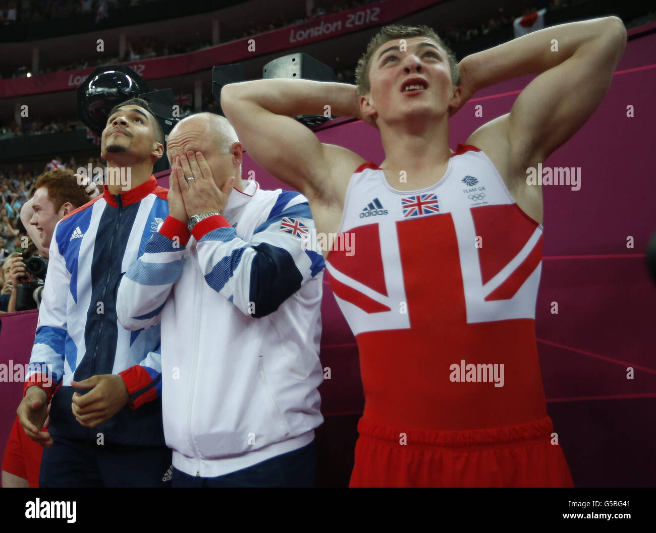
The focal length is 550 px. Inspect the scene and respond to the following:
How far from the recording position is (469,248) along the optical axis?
124 cm

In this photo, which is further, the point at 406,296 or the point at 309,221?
the point at 309,221

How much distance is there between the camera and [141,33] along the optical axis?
16516mm

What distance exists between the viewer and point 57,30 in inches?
643

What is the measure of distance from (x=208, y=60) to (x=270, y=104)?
15006 mm

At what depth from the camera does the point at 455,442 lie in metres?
1.21

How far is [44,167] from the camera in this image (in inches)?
669

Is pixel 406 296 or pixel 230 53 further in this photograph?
pixel 230 53

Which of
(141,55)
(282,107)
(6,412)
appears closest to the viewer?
(282,107)

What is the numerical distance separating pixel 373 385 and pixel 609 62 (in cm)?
94

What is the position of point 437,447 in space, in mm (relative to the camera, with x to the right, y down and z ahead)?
(243, 401, 1216)

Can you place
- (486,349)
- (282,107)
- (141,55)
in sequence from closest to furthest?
1. (486,349)
2. (282,107)
3. (141,55)

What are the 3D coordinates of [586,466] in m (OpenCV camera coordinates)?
(0.81, 0.63, 1.73)

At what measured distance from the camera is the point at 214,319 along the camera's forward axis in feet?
4.86

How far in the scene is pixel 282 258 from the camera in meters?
1.41

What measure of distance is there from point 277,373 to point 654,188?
1326 mm

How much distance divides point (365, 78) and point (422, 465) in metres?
0.96

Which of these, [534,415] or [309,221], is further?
[309,221]

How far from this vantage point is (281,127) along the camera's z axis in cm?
140

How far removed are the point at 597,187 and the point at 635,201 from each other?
124mm

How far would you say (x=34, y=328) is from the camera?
2637mm

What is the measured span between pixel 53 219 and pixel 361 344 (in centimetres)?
191

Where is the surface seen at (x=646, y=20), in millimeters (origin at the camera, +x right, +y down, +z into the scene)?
(4224, -3263, 7301)
